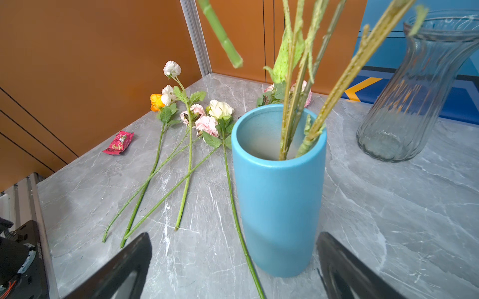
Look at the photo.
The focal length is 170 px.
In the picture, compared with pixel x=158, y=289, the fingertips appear higher.
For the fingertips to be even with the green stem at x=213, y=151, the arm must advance 31 centimeters.
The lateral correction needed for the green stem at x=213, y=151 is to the left.
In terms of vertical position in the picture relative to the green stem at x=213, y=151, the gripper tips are further down.
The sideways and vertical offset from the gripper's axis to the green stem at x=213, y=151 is 5 centimeters left and 12 centimeters down.
